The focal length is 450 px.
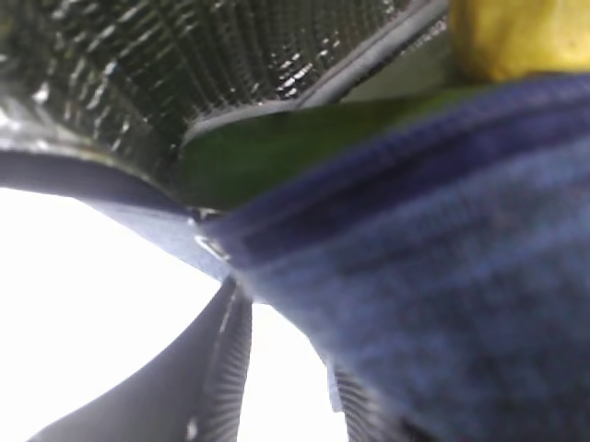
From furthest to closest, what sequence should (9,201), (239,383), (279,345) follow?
(9,201)
(279,345)
(239,383)

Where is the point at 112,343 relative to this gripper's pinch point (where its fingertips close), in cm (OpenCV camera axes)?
(-8.6, 4.1, 9.5)

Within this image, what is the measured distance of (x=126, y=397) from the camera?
6.6 centimetres

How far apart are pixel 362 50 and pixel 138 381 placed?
182mm

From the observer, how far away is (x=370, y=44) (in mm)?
213

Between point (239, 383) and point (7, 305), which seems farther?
point (7, 305)

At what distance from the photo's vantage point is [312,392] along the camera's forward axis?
0.635 feet

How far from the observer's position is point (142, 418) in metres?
0.060

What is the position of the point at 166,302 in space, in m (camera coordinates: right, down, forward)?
(-0.063, 0.048, 0.220)

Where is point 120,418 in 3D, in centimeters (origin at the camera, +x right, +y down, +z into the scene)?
(-2.3, 2.8, 6.0)

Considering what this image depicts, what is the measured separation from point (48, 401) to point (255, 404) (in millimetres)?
98

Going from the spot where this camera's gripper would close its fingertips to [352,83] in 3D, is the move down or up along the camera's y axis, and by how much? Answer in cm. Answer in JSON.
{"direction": "up", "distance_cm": 8.2}

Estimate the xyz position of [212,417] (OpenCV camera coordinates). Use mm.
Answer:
(-12, 31, 67)

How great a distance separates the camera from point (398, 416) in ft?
0.200

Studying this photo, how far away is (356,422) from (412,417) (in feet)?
0.131

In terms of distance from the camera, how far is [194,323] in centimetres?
8.9

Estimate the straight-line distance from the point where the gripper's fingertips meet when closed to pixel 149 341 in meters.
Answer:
0.121

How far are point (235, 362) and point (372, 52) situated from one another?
0.550 feet

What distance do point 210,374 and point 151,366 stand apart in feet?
0.035

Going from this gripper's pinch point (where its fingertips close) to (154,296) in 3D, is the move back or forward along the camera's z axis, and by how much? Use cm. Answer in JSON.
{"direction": "forward", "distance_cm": 10.1}

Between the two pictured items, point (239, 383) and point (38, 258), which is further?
point (38, 258)

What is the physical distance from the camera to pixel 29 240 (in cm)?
24.6

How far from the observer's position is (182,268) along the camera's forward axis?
22.5 centimetres

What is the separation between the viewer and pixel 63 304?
22.8 centimetres

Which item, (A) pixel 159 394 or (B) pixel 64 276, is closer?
(A) pixel 159 394

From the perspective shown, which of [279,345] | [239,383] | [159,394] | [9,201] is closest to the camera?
[159,394]

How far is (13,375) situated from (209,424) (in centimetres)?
20.2
